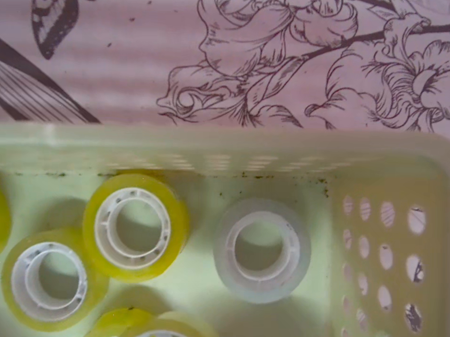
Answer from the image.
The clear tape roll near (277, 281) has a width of 2 inches.
